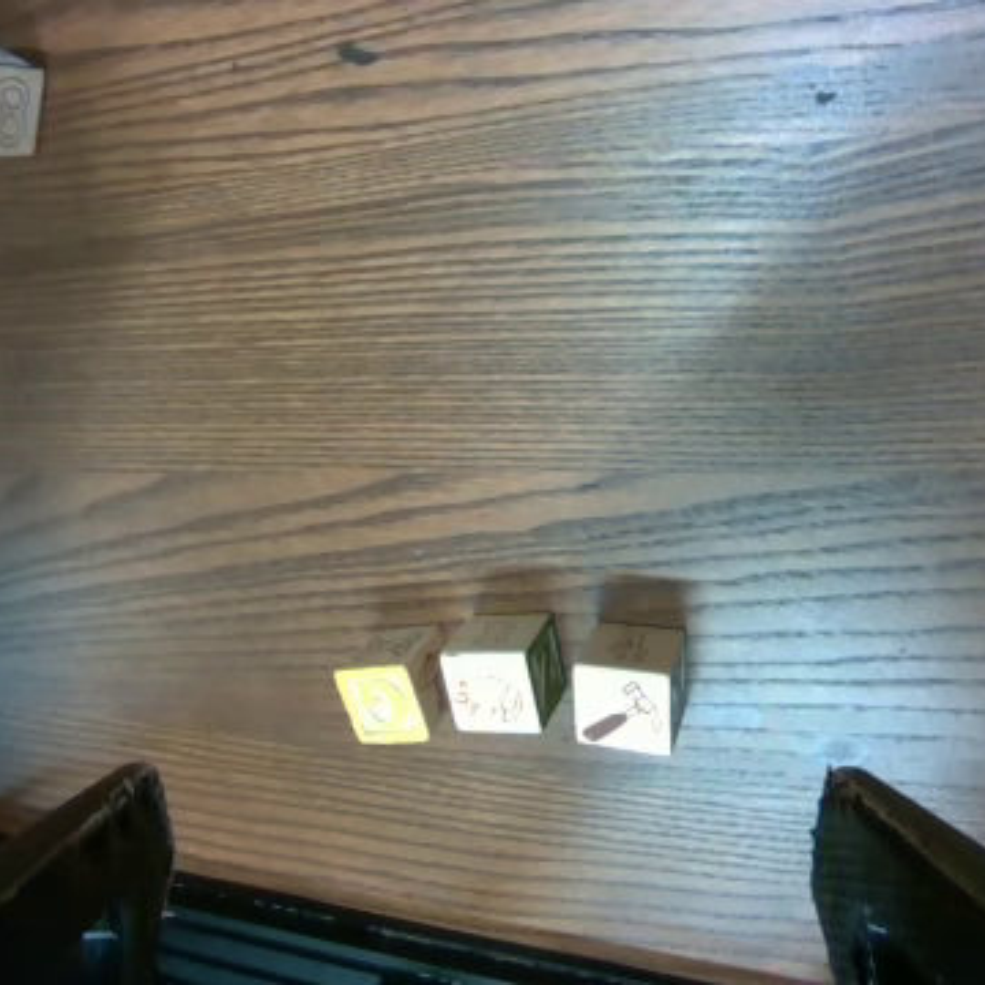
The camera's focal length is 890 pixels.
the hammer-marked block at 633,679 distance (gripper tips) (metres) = 0.18
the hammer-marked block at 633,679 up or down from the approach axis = down
